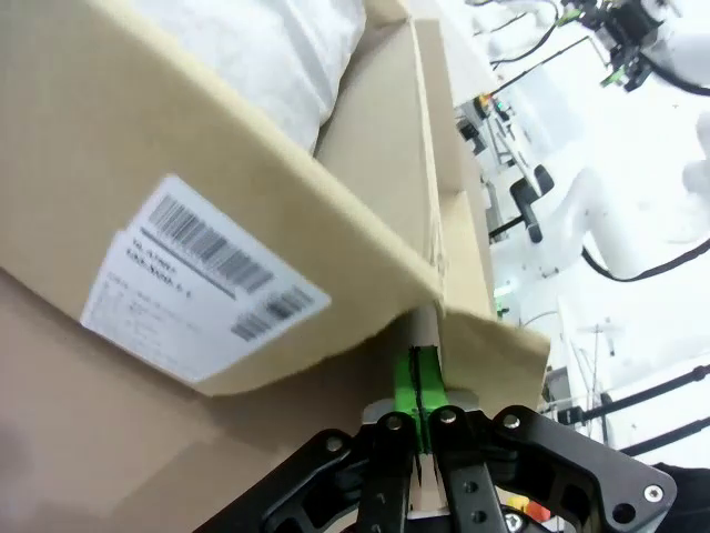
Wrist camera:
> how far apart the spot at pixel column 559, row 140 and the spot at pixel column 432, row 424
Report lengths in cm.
283.6 cm
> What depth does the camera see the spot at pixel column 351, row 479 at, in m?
0.097 m
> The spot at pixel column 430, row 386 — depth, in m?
0.123 m
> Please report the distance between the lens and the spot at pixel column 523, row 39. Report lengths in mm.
2231 mm
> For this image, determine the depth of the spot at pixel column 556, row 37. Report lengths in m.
2.135 m
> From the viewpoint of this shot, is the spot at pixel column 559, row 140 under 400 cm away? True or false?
true
